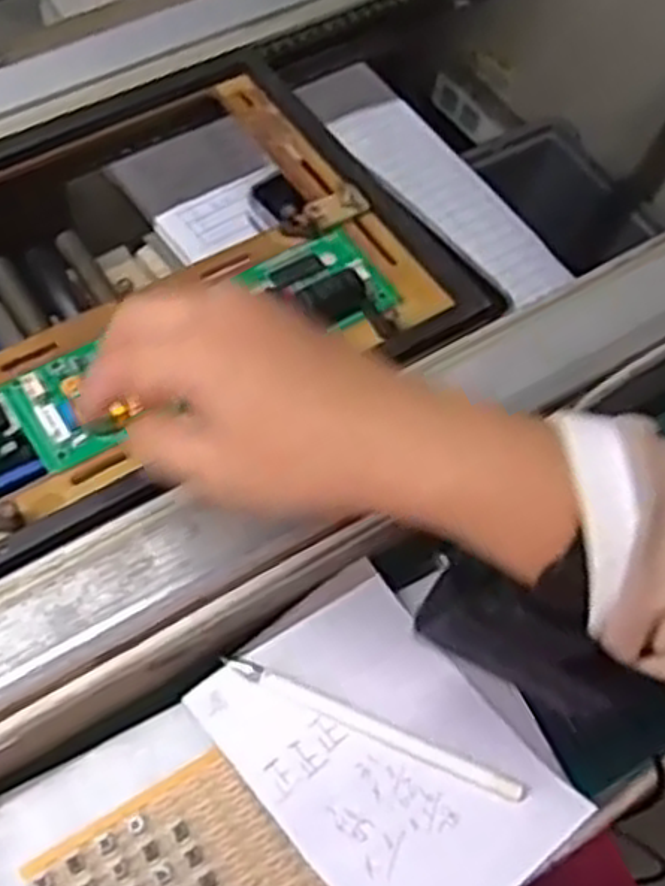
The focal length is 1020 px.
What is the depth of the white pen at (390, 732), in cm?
42.8
